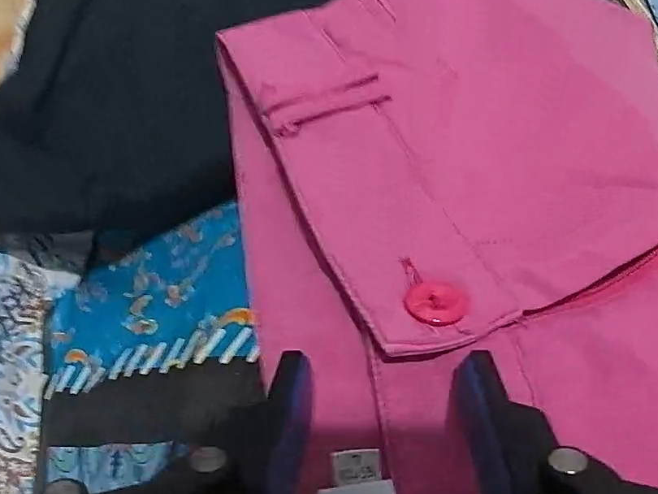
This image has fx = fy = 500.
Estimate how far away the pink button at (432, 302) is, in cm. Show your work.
Physical span ≈ 1.7 cm
Edges: (405, 293), (466, 313)
Apparent span = √((466 − 405)² + (313 − 293)²) = 64 px
Distance = focal length × physical span / apparent span = 500 × 1.7 / 64 = 13.3 cm
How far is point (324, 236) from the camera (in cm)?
14.5
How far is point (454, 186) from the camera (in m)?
0.168
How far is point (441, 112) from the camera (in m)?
0.189
